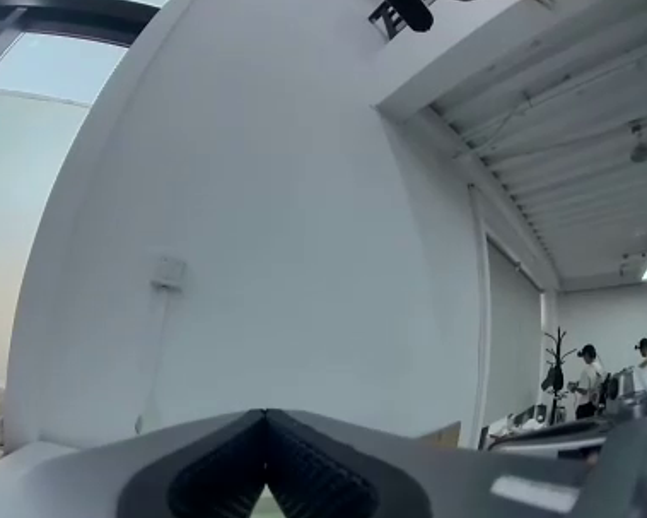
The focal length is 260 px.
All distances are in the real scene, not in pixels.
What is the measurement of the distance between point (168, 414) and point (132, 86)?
1.019m

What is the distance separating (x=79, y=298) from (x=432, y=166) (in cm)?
192.8

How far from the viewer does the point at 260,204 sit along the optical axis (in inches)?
32.06

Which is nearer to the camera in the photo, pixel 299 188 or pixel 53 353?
pixel 53 353

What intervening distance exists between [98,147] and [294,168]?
0.653 metres

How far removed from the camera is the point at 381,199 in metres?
1.209

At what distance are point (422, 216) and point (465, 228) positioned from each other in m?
0.606

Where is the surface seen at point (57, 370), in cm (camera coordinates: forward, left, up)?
(37.0, 62.2, -25.7)

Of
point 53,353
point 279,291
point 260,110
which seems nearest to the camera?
point 53,353

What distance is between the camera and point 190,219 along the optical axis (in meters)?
0.665

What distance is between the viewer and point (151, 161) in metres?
0.625

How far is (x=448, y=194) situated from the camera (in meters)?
1.730

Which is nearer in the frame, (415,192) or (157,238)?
(157,238)

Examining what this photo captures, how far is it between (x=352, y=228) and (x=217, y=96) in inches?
28.06

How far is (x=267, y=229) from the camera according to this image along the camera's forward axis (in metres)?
0.808

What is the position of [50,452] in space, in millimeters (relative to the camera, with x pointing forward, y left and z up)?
(272, 594, -434)

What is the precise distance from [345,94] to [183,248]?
1.161 meters

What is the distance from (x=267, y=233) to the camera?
2.644 ft

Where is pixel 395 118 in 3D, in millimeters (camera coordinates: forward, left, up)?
(1509, -457, 849)

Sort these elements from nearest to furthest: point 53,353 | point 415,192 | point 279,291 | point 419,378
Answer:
point 53,353
point 279,291
point 419,378
point 415,192

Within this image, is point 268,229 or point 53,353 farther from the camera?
point 268,229

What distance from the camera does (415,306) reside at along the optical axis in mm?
1202

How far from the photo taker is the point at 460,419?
1345 millimetres
